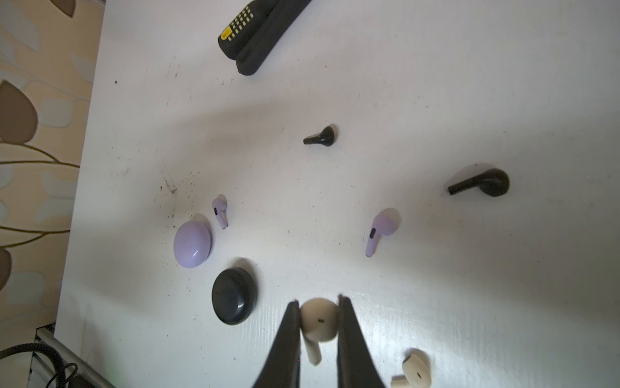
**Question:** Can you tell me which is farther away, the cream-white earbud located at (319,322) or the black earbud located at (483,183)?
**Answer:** The black earbud

